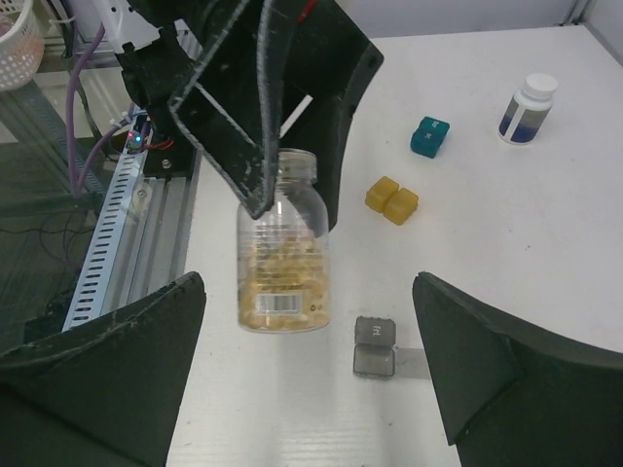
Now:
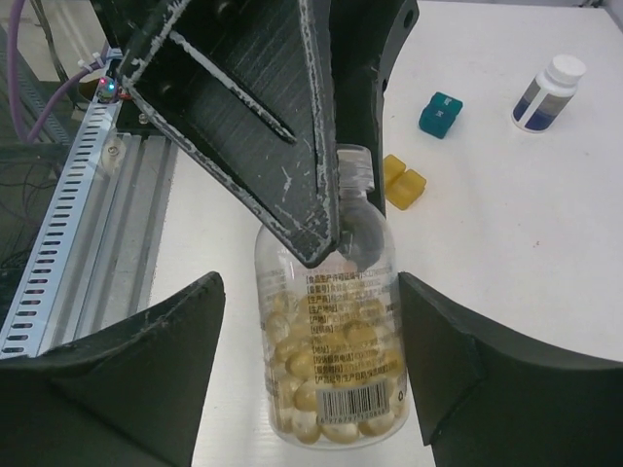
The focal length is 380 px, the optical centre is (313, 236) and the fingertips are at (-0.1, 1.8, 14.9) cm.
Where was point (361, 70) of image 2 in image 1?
[330, 100]
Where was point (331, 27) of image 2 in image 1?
[285, 78]
